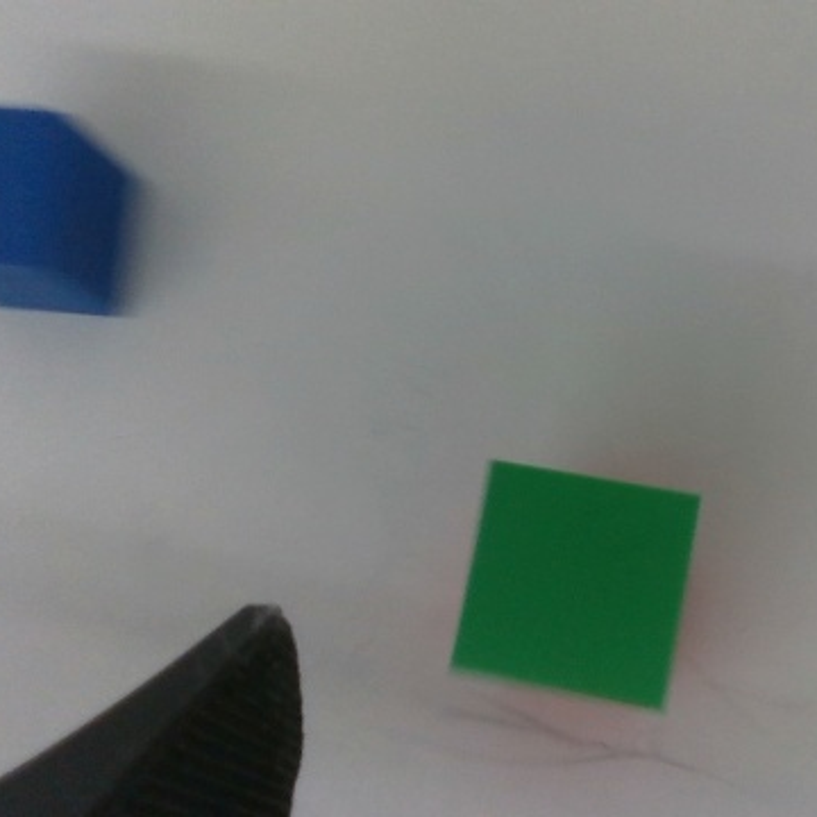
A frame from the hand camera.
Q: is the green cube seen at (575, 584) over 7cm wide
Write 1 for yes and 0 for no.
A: 0
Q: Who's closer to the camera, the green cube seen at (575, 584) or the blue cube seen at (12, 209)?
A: the green cube
